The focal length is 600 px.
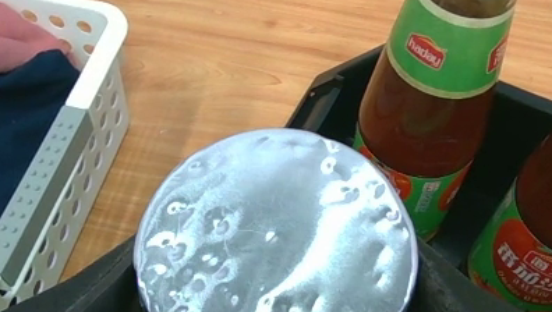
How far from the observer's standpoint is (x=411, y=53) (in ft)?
0.675

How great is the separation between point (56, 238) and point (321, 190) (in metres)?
0.201

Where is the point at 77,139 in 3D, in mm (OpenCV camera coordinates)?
(-84, -7, 260)

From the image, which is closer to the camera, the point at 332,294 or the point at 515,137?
the point at 332,294

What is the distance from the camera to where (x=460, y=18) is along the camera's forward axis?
7.35 inches

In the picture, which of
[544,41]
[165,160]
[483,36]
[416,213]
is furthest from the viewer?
[544,41]

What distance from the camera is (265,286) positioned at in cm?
11.3

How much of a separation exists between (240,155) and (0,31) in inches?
8.75

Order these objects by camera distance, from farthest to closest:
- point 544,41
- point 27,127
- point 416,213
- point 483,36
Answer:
1. point 544,41
2. point 27,127
3. point 416,213
4. point 483,36

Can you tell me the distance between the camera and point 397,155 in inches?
9.41

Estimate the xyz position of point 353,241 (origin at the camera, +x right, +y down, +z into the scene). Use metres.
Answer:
(0.015, 0.017, 0.117)

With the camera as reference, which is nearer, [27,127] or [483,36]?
[483,36]

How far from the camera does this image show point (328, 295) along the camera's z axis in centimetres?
11.1

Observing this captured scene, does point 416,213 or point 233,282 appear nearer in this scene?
point 233,282

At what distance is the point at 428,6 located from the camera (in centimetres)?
19.2

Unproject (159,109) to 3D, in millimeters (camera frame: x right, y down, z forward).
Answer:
(-70, -28, 370)

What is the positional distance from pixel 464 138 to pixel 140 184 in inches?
7.32

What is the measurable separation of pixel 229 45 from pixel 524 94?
0.198 meters

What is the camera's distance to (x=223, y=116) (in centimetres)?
36.8

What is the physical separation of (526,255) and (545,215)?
0.025 m

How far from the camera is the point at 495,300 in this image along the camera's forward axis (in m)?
0.099

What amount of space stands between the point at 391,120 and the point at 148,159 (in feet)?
0.547

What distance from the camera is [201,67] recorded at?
15.38 inches
